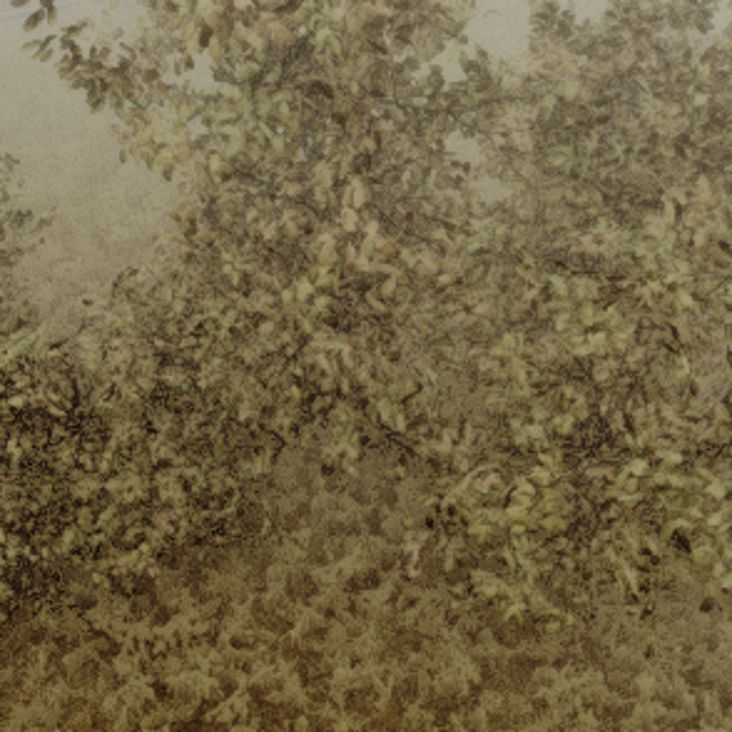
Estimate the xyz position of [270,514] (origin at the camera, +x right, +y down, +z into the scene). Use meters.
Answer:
(-1.20, 1.71, 9.52)

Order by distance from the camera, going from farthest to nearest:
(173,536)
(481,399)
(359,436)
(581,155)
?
(481,399) → (173,536) → (359,436) → (581,155)

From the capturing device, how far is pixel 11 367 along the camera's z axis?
22.6 ft

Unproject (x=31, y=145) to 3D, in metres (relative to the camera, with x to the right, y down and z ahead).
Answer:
(-7.44, -4.89, 16.32)

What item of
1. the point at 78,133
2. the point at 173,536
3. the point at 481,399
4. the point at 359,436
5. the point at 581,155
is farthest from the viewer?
the point at 78,133

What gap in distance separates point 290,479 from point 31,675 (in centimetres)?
365

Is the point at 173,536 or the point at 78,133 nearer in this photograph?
the point at 173,536

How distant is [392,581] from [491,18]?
1737 cm

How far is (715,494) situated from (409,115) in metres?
3.85

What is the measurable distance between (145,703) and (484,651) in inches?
136

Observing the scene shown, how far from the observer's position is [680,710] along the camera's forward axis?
817cm

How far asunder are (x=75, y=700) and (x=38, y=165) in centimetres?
1077

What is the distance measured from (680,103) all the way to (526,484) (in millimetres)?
3473

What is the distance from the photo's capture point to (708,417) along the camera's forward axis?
608 centimetres

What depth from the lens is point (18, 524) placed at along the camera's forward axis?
6.90m

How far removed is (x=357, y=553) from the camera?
9014 mm

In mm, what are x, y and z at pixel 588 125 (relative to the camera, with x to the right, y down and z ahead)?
(1689, -1916, 6513)

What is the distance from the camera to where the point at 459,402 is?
30.1 feet

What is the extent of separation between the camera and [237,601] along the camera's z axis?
28.8 ft

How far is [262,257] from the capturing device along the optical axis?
684 cm

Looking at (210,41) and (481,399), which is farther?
(481,399)

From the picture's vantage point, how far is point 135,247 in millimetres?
13671
